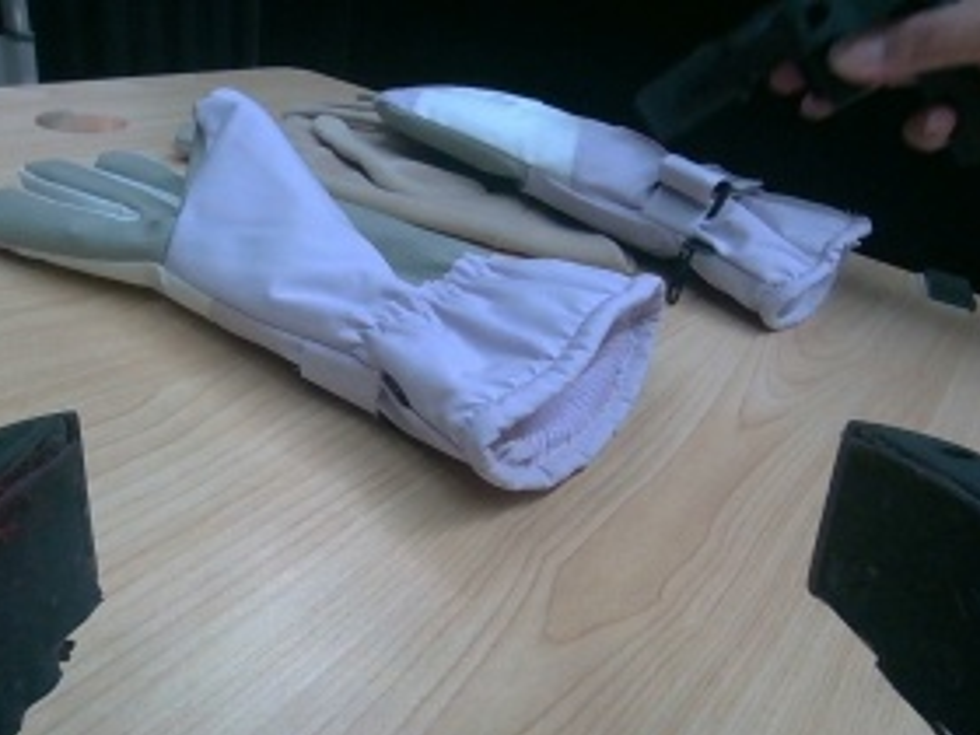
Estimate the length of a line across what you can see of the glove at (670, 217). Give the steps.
Physical size ≈ 23.7 cm
Edges: (378, 108), (833, 279)
Size in the image = √((833 - 378)² + (279 - 108)²) = 486 px
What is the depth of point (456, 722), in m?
0.148
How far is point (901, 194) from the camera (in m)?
0.434
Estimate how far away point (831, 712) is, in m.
0.161
